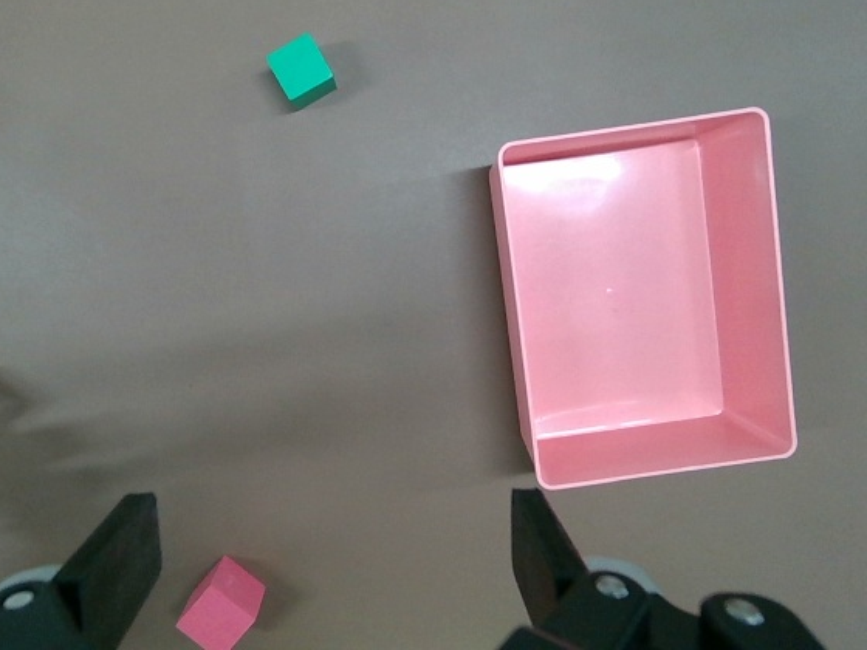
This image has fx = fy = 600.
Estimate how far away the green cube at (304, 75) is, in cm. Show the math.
Real size ≈ 5.7 cm
Edges: (286, 43), (317, 97)
Size in the image = √((317 − 286)² + (97 − 43)²) = 62 px
Depth = focal length × real size ÷ size in the image = 600 × 5.7 ÷ 62 = 55.2 cm
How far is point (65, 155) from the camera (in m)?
0.63
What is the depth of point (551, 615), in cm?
9.9
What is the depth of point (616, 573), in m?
0.11
